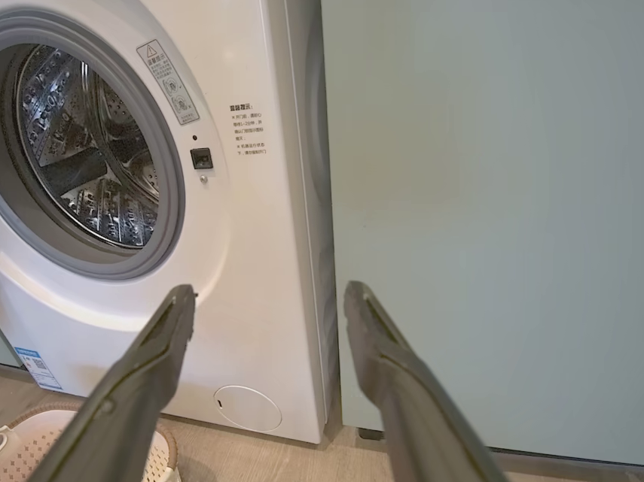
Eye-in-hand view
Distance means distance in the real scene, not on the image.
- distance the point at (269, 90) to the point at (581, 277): 33 centimetres
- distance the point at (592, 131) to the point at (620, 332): 21 centimetres
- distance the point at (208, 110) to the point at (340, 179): 15 centimetres
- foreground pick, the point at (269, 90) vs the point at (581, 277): the point at (269, 90)
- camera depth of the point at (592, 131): 31 centimetres
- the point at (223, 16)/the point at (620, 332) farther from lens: the point at (620, 332)
